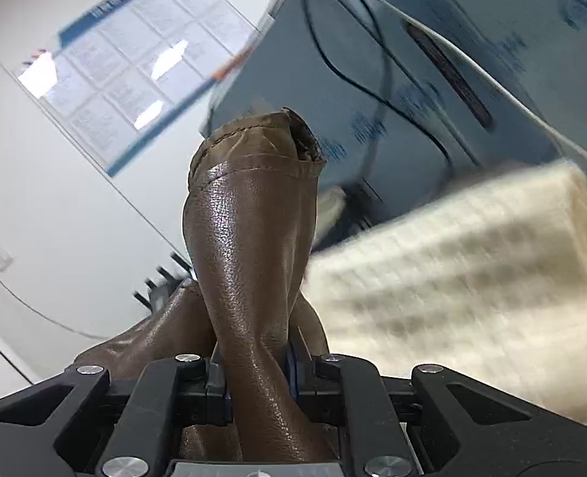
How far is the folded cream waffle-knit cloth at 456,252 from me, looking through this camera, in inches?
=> 10.0
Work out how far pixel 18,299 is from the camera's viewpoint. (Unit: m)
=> 1.853
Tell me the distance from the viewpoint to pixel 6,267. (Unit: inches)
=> 72.4
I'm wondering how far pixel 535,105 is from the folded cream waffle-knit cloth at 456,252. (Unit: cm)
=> 12.1
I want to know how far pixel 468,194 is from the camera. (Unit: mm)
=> 261
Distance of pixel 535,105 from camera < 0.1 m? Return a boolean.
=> False
